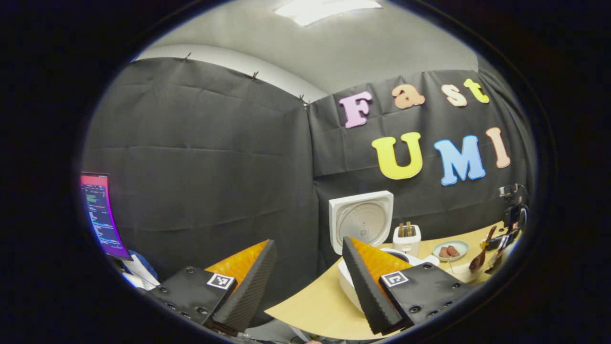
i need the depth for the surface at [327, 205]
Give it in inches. It's 46.4 inches away.
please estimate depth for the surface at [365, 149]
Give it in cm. The surface at [365, 149] sits about 102.9 centimeters away.
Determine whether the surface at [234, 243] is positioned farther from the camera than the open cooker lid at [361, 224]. yes
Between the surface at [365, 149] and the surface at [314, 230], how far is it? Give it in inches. I get 31.7 inches.
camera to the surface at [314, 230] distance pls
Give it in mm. Somewhere near 1147 millimeters.
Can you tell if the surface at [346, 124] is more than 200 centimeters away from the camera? no
